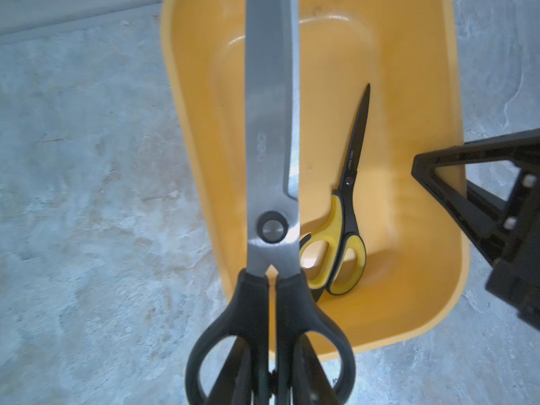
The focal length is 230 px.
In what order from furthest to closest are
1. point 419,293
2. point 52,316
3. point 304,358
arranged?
point 52,316 → point 419,293 → point 304,358

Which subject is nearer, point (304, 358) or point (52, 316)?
point (304, 358)

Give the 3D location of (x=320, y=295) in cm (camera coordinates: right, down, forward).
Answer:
(4.6, 7.9, 20.6)

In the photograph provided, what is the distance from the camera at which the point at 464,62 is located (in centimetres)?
22.5

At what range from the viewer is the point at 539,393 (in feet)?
0.684

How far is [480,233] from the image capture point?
129 millimetres

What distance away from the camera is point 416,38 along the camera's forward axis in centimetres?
16.3

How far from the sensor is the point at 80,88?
0.698 ft

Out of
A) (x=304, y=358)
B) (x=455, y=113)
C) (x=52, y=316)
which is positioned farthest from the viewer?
(x=52, y=316)

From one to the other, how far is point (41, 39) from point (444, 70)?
32.9cm

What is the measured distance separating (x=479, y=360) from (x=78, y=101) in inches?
17.11

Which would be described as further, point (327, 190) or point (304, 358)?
point (327, 190)

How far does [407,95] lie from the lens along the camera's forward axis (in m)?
0.184

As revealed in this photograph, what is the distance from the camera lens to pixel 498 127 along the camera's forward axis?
0.730 ft

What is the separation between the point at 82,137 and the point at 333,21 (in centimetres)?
24.6

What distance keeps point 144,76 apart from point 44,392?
27.1cm

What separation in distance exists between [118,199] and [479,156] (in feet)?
0.895

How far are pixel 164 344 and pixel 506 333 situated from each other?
1.060 feet

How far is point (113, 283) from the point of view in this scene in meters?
0.207

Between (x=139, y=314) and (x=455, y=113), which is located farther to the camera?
(x=139, y=314)

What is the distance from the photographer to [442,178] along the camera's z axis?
6.21 inches

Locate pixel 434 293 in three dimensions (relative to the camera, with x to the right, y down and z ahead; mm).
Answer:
(129, 67, 172)

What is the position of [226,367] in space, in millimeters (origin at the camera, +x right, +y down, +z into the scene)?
(-11, 40, 59)
